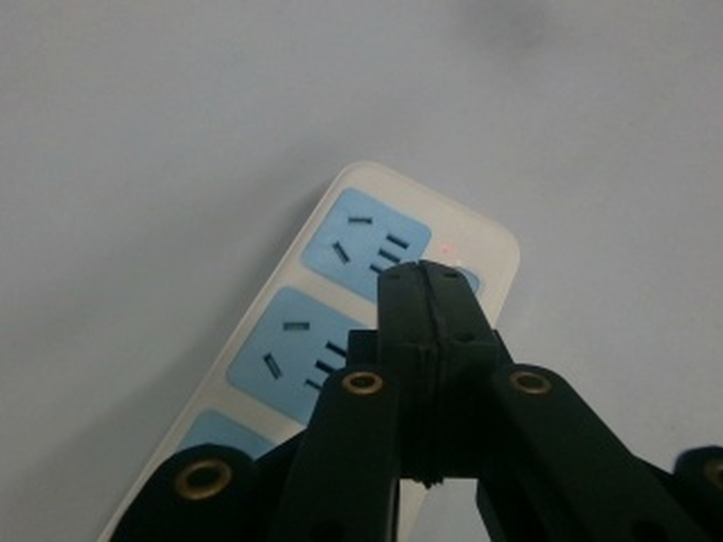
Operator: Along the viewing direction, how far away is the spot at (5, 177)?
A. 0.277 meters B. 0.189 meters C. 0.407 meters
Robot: B
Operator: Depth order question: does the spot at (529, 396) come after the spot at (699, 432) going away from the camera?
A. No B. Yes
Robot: A
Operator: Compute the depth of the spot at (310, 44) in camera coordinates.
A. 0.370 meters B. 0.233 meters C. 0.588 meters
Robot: B
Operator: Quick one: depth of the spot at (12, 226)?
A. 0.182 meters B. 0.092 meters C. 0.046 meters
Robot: A
